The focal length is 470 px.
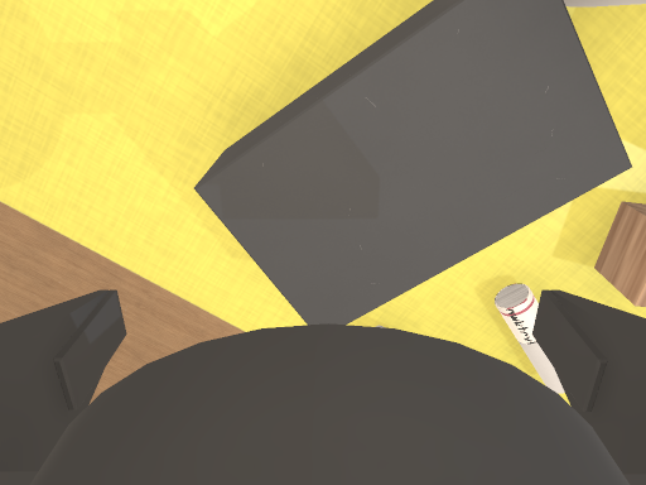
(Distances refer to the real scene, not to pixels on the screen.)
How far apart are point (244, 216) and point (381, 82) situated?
0.214 feet

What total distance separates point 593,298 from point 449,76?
16.3cm

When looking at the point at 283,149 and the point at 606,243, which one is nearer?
the point at 283,149

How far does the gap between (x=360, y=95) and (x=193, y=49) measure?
87 millimetres

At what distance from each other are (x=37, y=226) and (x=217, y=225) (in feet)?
3.005

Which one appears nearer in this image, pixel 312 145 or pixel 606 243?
pixel 312 145

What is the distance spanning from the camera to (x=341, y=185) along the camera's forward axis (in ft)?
0.531

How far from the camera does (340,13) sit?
189mm

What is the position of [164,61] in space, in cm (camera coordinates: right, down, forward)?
(-6.7, -7.6, 19.8)

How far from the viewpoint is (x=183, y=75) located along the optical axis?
200 millimetres

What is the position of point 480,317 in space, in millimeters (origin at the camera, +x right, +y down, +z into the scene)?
(84, 40, 250)

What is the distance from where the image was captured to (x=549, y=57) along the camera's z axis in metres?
0.144

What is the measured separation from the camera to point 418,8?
188 millimetres

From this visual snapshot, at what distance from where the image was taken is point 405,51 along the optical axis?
0.143 meters

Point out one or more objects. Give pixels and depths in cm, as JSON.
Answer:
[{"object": "box", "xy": [418, 154], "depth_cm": 15.7}, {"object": "battery", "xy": [521, 323], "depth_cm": 23.1}]

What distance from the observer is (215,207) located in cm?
16.6

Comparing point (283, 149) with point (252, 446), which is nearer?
point (252, 446)

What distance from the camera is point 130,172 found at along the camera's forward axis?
0.219 m
